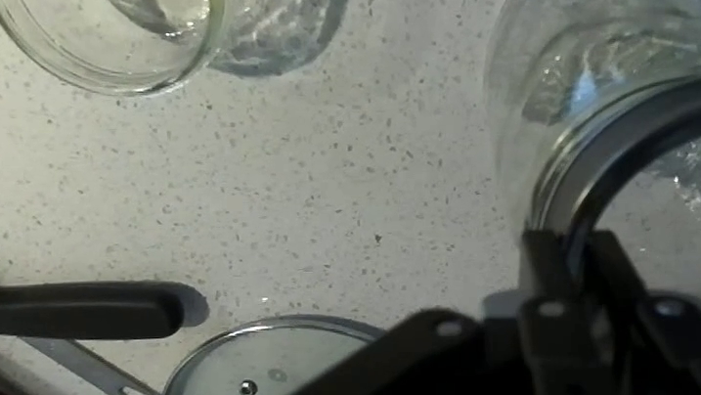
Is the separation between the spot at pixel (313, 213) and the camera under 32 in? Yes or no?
Yes.
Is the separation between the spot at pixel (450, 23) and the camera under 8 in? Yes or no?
No.
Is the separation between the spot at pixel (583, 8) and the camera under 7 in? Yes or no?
No.
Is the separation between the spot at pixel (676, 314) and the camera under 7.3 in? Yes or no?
Yes.
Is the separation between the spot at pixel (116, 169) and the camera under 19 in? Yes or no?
Yes.
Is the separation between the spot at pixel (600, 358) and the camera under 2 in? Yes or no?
No.
